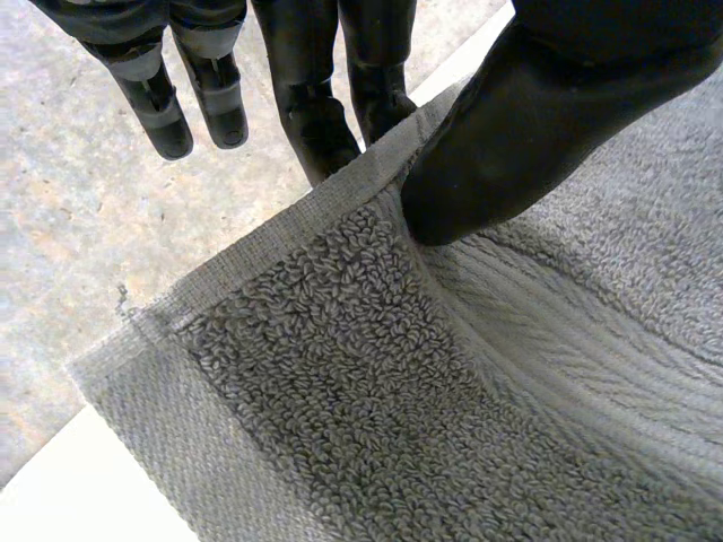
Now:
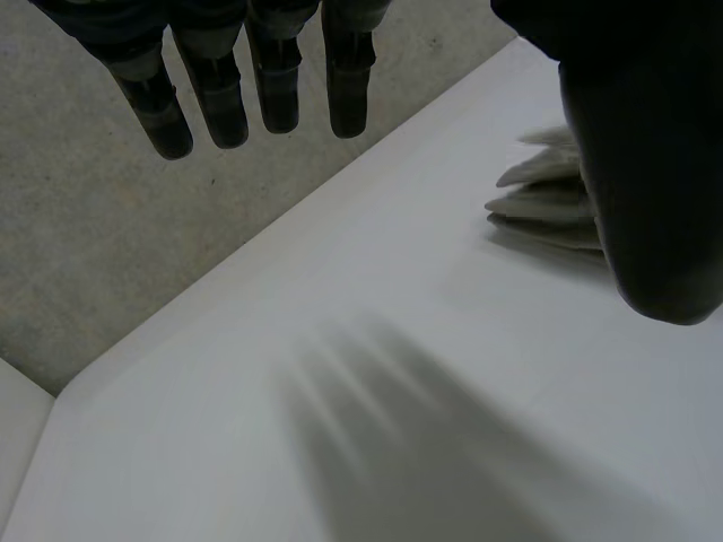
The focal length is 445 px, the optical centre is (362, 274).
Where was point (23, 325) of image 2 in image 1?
out of view
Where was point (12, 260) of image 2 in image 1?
out of view
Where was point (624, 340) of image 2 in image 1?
out of view
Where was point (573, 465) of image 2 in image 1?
out of view
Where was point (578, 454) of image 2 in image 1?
out of view
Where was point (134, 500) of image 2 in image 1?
out of view
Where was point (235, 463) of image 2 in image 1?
out of view
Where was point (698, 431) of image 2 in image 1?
out of view
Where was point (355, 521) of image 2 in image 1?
out of view
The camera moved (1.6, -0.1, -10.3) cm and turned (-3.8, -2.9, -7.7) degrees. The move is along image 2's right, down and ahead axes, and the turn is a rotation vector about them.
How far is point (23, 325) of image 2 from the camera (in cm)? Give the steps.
Match in image 1: out of view, so can't triangulate
Estimated depth ≈ 58.2 cm
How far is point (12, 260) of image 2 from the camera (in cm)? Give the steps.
Match in image 1: out of view, so can't triangulate
Estimated depth ≈ 55.9 cm
